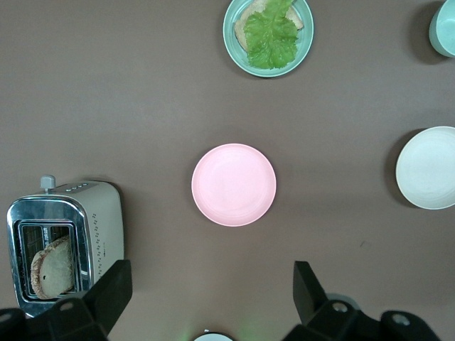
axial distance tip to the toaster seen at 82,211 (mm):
343
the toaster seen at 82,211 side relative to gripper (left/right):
left
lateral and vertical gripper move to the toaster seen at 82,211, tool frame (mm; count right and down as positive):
[-264, 38]
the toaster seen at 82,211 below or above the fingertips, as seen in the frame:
above
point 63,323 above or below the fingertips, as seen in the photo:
below
